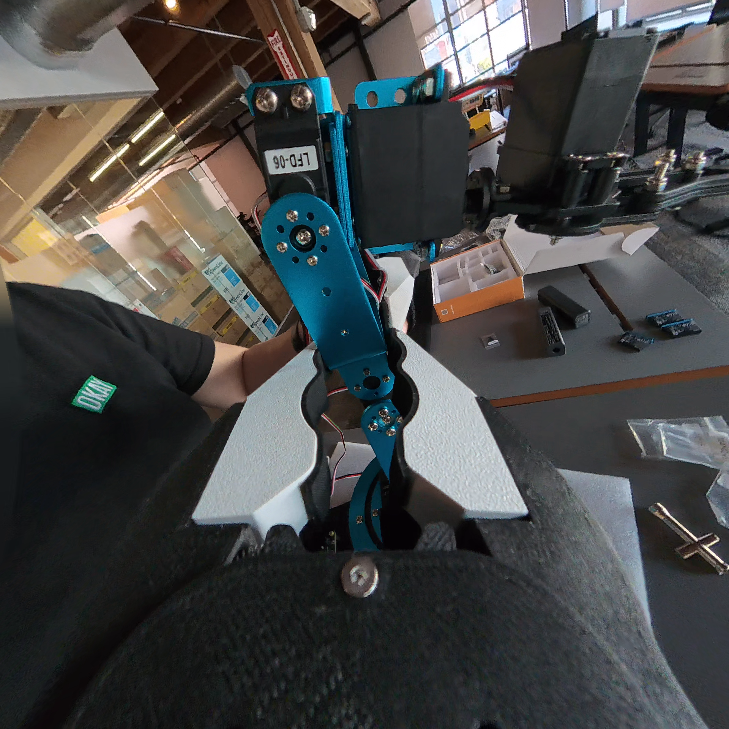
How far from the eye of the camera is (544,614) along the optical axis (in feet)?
0.151

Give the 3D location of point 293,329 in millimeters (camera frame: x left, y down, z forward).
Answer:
(94, -46, 404)

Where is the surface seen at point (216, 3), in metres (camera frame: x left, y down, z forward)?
(1.791, -4.366, 3.704)

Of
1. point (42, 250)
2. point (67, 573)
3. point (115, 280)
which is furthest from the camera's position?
point (115, 280)

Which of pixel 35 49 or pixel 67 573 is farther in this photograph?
pixel 35 49

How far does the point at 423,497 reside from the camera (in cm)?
6.8

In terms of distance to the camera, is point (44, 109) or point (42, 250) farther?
point (44, 109)

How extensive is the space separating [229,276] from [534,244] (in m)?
3.020

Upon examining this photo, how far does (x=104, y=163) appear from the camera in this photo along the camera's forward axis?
2.625 meters

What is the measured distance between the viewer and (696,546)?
0.205m

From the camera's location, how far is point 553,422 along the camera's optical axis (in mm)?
318

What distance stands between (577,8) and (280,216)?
27.272 ft

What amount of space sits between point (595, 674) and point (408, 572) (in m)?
0.026

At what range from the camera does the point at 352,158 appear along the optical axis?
0.341 ft

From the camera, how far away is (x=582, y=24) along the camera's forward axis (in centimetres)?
401.5

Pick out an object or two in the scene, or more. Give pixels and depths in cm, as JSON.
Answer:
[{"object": "orange box", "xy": [477, 284], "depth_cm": 108.4}]

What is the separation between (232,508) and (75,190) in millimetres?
3296

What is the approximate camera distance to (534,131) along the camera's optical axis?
105 mm
